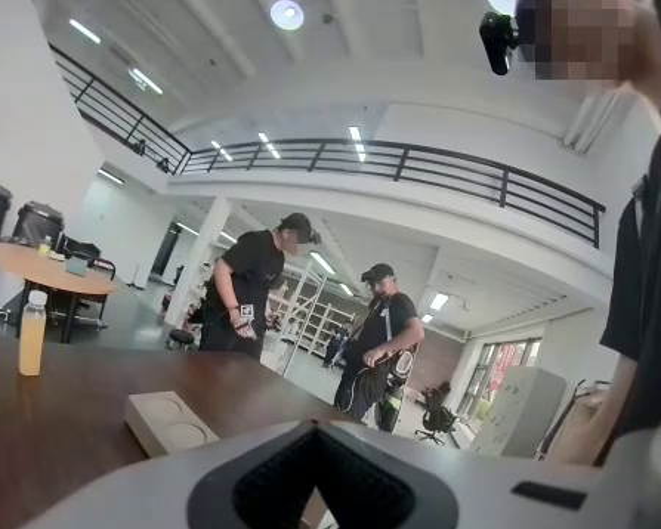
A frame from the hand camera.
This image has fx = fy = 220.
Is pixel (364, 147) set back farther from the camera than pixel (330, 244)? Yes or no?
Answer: No.
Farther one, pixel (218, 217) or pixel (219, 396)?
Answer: That would be pixel (218, 217).
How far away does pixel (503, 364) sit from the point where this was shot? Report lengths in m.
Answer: Around 3.85 m.
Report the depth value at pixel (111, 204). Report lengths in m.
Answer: That's 4.05 m.
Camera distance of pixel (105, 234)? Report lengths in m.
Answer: About 4.02 m.
